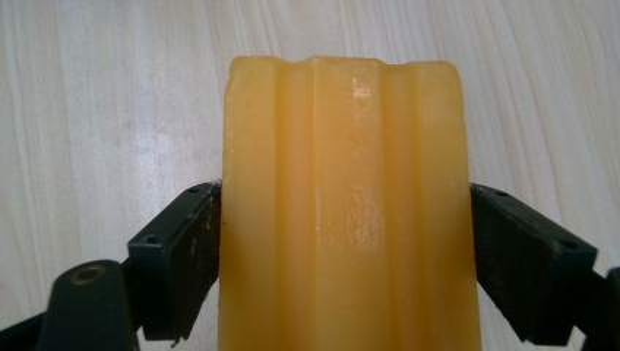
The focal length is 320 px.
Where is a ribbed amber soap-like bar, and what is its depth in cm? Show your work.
Pixel: (347, 272)
Edges: (222, 204), (468, 204)
Apparent span = 468 − 222 = 246 px
Real span ≈ 6.4 cm
Depth = focal length × real span / apparent span = 320 × 6.4 / 246 = 8.3 cm
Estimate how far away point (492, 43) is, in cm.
19.4
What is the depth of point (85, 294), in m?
0.056
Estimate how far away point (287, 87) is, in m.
0.086
